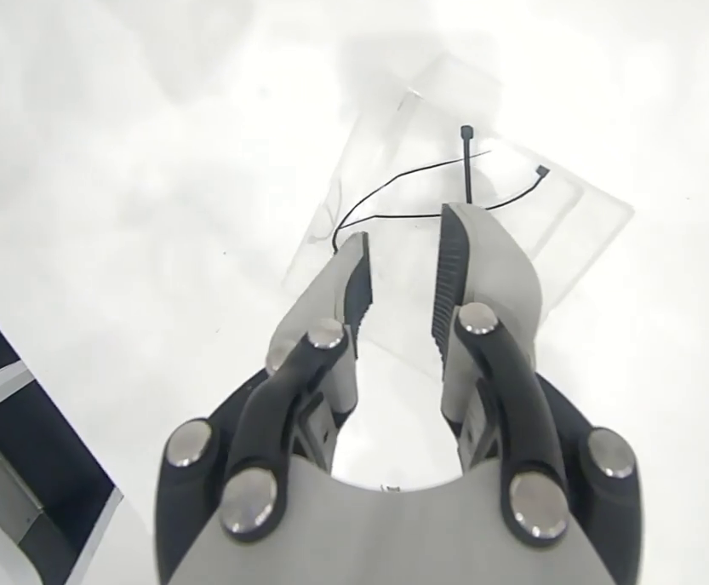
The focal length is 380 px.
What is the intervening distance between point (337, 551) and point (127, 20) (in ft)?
0.74

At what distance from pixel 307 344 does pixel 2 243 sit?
270 millimetres

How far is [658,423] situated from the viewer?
179 mm

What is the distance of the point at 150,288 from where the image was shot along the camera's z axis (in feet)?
0.79

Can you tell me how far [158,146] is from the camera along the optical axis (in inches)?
7.75

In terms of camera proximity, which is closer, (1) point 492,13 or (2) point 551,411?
(2) point 551,411

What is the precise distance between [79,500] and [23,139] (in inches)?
23.47

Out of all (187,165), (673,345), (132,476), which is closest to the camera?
(673,345)

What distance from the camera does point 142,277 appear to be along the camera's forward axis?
23.7cm

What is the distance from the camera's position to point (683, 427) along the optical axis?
0.578 feet

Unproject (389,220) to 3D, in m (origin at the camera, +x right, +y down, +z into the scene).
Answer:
(0.018, -0.035, 0.176)

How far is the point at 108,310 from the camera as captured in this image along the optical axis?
257mm

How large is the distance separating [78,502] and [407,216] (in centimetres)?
70.3

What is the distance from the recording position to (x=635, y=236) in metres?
0.15

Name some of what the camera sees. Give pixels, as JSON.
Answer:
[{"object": "clear tray", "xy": [572, 220]}]

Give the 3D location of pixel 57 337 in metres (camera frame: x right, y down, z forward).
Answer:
(-0.192, 0.025, 0.282)

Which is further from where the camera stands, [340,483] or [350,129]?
[350,129]

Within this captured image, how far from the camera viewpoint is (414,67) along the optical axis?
0.472 feet
